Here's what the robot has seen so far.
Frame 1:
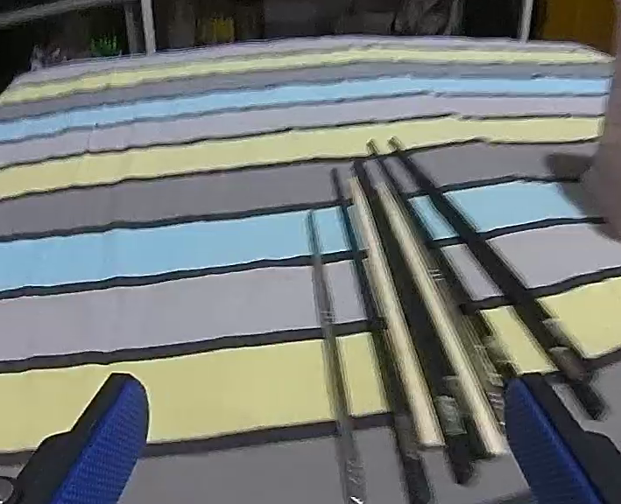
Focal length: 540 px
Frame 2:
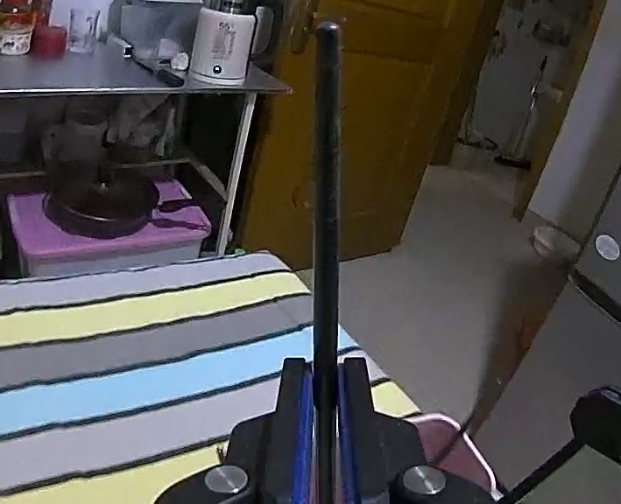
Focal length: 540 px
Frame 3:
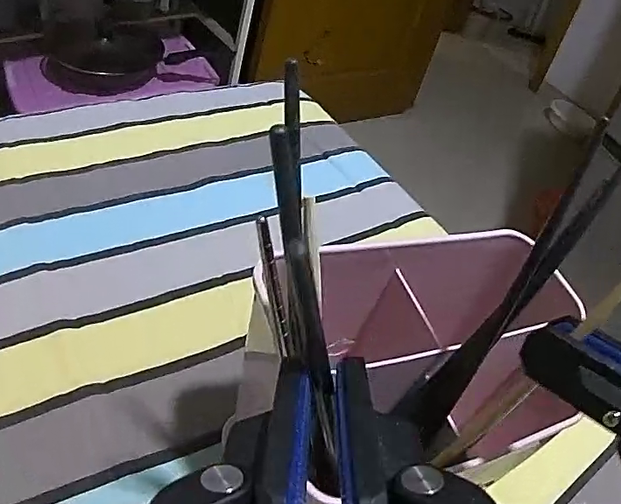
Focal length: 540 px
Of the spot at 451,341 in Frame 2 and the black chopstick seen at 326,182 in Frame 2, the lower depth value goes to the black chopstick seen at 326,182 in Frame 2.
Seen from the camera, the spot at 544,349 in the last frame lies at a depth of 0.153 m.
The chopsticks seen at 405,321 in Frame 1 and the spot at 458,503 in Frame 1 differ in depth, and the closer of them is the spot at 458,503 in Frame 1.
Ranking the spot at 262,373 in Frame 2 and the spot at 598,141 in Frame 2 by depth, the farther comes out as the spot at 598,141 in Frame 2.
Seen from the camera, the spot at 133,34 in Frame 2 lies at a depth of 1.340 m.
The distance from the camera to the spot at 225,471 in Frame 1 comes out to 0.188 m.
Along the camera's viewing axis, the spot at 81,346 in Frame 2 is 0.480 m out.
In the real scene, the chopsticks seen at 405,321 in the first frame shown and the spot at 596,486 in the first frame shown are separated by 0.174 m, point to point.
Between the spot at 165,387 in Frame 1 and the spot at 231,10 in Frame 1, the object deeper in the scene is the spot at 231,10 in Frame 1.
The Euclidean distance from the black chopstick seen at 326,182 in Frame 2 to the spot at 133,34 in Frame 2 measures 1.459 m.
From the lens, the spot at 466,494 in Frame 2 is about 0.076 m away.
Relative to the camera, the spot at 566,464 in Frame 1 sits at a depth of 0.081 m.
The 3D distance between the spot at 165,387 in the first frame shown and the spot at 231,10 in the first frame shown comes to 1.451 m.
